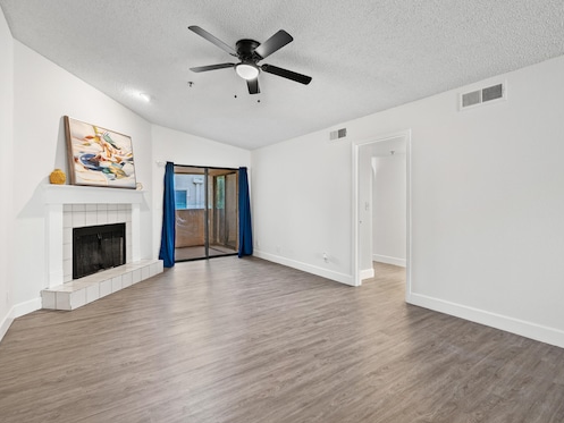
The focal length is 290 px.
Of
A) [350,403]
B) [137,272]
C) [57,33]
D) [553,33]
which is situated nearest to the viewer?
[350,403]

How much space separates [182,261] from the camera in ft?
20.8

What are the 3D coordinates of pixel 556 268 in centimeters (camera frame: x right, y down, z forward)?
(253, 52, 280)

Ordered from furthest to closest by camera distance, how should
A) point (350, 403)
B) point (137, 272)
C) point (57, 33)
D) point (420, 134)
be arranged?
point (137, 272) > point (420, 134) > point (57, 33) > point (350, 403)

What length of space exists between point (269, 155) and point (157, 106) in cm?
265

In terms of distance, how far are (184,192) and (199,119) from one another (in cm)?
202

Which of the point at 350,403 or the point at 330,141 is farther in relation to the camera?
the point at 330,141

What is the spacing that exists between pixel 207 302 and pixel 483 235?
339cm

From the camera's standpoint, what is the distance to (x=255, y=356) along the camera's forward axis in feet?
8.13

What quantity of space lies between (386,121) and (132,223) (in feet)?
15.1

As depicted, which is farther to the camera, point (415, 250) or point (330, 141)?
point (330, 141)

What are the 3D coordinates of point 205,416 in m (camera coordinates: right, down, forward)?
(-0.47, 1.26, 1.76)

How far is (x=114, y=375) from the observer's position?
7.04 ft

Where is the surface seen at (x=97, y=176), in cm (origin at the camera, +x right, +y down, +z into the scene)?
(-278, -53, 414)

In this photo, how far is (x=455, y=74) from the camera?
10.2 feet

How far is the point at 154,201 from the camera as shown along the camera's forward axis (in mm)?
5874

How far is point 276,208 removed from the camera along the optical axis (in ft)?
21.2

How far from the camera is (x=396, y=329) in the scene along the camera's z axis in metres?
3.10

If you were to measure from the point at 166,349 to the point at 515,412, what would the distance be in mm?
2599

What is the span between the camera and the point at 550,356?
103 inches

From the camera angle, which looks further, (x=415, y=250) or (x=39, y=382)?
(x=415, y=250)

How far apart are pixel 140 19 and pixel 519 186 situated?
13.2 feet

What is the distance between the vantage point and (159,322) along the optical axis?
3.15 m
